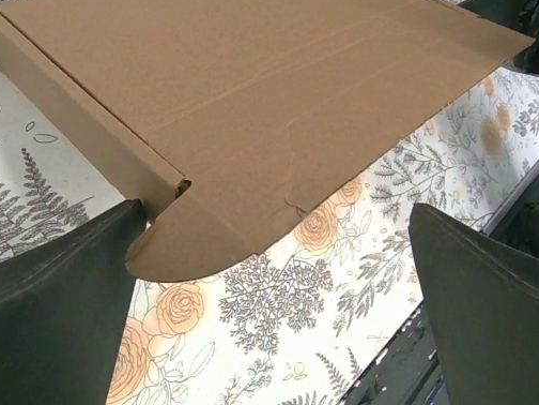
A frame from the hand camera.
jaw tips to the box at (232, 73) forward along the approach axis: 5.1 centimeters
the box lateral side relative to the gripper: left
